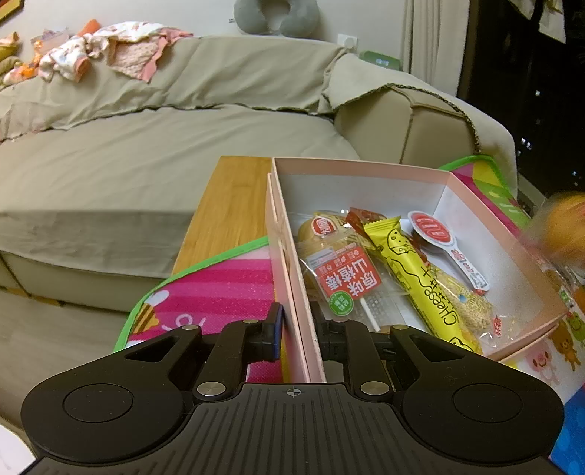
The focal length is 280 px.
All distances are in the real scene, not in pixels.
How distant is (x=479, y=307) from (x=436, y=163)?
0.314 metres

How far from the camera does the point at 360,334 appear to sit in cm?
8.9

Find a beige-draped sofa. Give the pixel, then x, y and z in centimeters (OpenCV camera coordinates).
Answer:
(144, 145), at (-35.5, -22.2, 57.0)

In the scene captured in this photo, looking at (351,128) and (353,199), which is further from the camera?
(351,128)

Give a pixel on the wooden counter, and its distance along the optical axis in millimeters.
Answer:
(229, 204), 299 millimeters

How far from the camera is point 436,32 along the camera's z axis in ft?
1.961

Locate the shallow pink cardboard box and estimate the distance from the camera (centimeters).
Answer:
(366, 175), 25.1 centimeters

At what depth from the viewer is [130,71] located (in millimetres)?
727

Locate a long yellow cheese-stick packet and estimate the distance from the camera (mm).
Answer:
[414, 271], 199 mm

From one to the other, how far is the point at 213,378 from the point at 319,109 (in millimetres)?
949

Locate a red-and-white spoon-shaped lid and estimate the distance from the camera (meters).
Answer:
[440,238], 0.231 meters

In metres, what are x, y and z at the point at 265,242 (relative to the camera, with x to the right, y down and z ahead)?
(-0.024, 0.004, 0.244)

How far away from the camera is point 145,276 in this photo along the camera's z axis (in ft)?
1.749

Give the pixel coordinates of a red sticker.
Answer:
[321, 234]

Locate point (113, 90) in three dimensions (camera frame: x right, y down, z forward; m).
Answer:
(-0.662, -0.547, 0.762)

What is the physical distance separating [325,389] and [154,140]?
27.13 inches

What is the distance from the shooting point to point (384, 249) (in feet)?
0.725

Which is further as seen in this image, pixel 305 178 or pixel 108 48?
pixel 108 48

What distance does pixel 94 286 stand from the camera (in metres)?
0.563

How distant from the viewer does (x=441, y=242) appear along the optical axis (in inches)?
8.93

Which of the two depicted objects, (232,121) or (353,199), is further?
(232,121)

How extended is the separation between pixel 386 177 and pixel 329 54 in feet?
2.651

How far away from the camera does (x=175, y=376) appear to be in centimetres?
6.5
